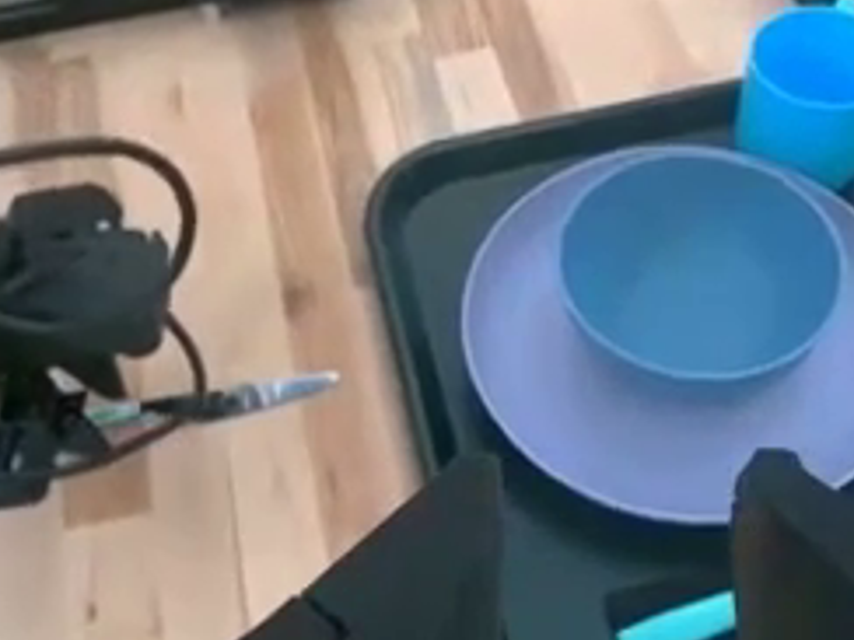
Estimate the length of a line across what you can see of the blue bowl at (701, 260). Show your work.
True size ≈ 14.7 cm
Edge pixels: (561, 264), (841, 264)
Size in the image = 841 − 561 = 280 px
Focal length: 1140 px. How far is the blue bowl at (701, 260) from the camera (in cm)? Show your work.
Distance from the camera = focal length × true size ÷ size in the image = 1140 × 14.7 ÷ 280 = 59.9 cm
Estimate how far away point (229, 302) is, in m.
0.684
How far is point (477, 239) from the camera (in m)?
0.698
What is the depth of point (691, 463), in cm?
59.8
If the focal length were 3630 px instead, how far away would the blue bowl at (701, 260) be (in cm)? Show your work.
Distance from the camera = focal length × true size ÷ size in the image = 3630 × 14.7 ÷ 280 = 190.6 cm
